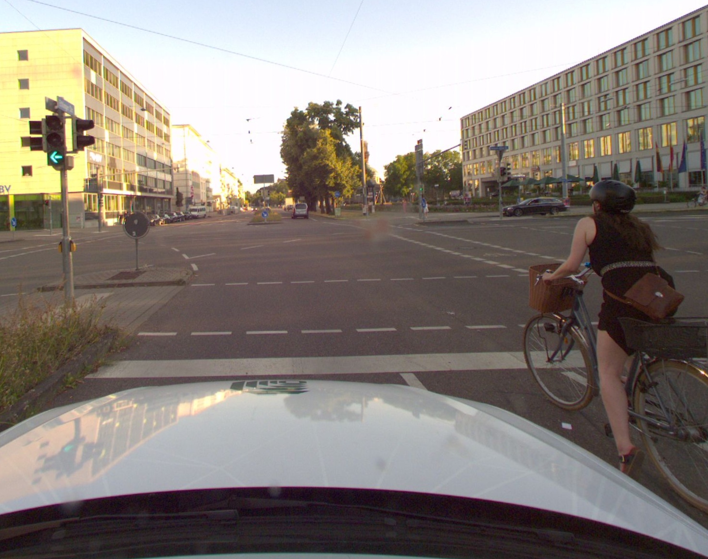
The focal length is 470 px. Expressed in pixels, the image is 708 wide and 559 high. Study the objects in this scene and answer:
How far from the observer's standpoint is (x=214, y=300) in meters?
7.80

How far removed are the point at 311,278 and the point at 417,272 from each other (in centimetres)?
257

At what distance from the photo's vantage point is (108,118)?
54.5 metres

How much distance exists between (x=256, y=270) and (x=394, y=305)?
16.5ft

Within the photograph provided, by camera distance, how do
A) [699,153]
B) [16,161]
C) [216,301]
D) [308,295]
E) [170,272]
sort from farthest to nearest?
[699,153] → [16,161] → [170,272] → [308,295] → [216,301]

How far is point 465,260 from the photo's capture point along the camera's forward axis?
43.7ft

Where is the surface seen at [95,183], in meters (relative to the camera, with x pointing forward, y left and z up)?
(41.31, 25.49, 9.01)

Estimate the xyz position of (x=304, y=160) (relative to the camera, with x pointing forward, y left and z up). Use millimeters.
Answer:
(62049, 6863, 15785)

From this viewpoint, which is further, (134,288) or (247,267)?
(247,267)

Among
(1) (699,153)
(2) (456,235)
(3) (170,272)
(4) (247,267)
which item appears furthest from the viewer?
(1) (699,153)

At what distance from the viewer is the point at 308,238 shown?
21.0 metres

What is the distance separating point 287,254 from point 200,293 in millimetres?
6461

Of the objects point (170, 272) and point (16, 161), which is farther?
point (16, 161)

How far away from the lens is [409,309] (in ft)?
24.4

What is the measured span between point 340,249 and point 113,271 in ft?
25.4

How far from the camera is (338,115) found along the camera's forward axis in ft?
211

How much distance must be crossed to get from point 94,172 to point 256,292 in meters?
52.4

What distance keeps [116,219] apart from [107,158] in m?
9.12

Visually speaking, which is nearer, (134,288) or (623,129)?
(134,288)

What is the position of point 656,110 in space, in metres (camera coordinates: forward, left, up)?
(69.99, -40.03, 23.04)

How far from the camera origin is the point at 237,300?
7.95 metres

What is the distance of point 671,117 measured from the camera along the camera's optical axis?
223 ft

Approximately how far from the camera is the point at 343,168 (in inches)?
2260
